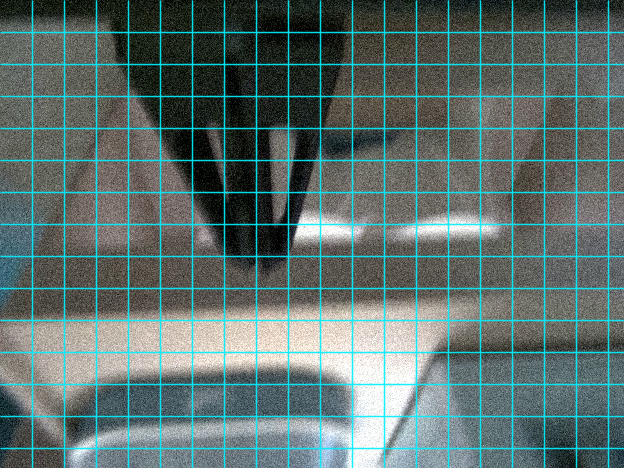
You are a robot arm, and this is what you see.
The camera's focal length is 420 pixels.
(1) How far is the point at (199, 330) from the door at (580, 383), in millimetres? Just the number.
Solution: 405
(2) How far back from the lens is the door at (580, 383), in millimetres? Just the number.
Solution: 466
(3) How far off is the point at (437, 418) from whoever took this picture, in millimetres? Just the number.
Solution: 474
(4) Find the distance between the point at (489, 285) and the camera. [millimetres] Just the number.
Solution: 444
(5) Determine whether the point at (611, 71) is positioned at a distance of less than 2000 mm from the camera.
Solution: yes
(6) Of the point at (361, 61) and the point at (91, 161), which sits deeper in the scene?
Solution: point at (361, 61)
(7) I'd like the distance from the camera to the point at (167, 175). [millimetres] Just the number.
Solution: 871
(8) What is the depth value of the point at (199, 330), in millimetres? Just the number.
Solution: 417
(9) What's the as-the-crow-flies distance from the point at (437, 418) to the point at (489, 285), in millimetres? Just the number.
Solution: 159
